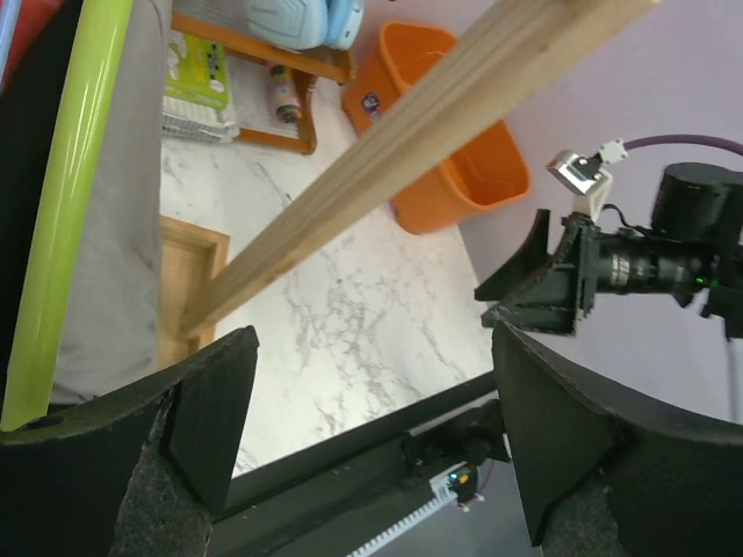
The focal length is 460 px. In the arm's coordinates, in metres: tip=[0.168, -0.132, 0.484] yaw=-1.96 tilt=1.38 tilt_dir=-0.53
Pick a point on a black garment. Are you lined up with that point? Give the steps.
Black garment: pixel (29, 99)
Spot straight below the gripper: (121, 451)
Offset right in the image ≈ -0.127 m
Offset up in the image ≈ 0.131 m
Image right, in the arm's axes = (cos(yaw), sin(yaw)) = (cos(-1.96), sin(-1.96)) = (-0.379, -0.925)
Image up, in the arm's axes = (-sin(yaw), cos(yaw)) = (0.925, -0.379)
Move = offset right × image right + offset up × image up = -0.127 × (-0.379, -0.925) + 0.131 × (0.925, -0.379) = (0.169, 0.068) m
New position = tip + move = (0.168, -0.132) + (0.169, 0.068) = (0.337, -0.064) m
Distance to move = √(0.169² + 0.068²) = 0.182 m
Lined up (within 0.02 m)? 0.182 ≥ 0.02, so no
